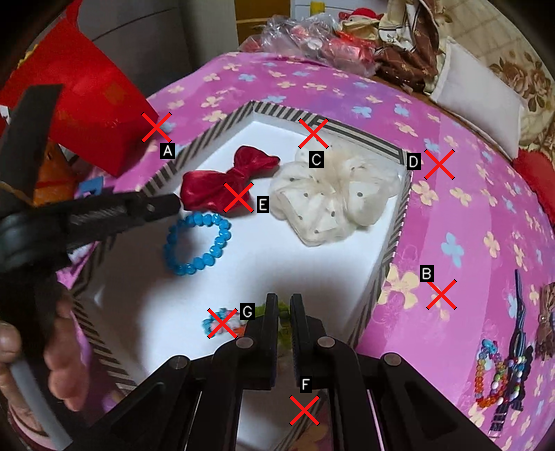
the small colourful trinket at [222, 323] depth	15.2 cm.
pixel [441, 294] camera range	15.9 cm.
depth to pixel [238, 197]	18.5 cm.
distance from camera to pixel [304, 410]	12.4 cm.
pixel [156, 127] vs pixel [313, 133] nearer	Pixel [313, 133].
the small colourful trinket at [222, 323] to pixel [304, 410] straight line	9.3 cm.
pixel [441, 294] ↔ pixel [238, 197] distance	21.5 cm.
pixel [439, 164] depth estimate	24.2 cm.
